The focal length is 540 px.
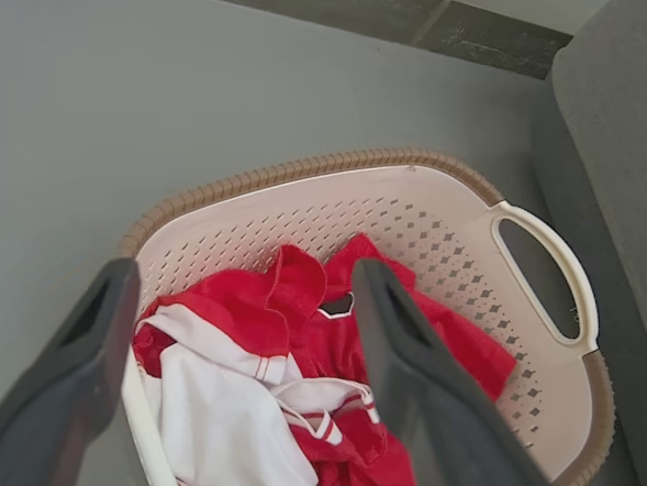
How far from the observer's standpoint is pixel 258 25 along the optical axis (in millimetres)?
584

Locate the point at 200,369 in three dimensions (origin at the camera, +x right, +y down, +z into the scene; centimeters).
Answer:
(-7.7, 8.0, 33.3)

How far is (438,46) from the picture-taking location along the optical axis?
689 mm

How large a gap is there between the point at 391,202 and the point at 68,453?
36.5cm

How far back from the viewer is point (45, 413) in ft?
0.218

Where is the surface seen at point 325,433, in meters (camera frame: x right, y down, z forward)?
(0.001, 0.112, 0.321)

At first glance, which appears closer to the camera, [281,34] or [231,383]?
[231,383]

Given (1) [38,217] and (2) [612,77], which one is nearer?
(1) [38,217]

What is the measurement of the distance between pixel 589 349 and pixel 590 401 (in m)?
0.033

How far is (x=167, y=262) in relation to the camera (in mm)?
312

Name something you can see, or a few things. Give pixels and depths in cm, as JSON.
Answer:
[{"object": "basket", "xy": [316, 168], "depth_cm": 33.4}]

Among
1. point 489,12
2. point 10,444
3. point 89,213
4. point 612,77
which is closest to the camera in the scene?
point 10,444

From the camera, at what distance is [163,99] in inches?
18.99

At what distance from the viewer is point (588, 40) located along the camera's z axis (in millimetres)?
543

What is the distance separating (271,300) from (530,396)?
0.181m

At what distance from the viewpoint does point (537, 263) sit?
58.8 cm

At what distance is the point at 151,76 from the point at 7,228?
204 mm

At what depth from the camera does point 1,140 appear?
1.294ft
